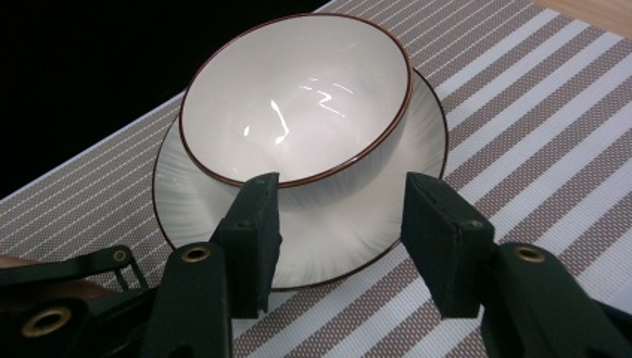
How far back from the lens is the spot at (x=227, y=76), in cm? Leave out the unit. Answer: 18.6
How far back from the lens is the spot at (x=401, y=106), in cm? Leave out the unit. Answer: 13.5
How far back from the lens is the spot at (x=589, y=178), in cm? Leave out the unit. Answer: 17.7
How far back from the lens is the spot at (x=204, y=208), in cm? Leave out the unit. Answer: 20.7
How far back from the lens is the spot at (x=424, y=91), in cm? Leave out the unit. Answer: 19.6
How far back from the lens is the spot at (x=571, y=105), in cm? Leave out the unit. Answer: 20.2
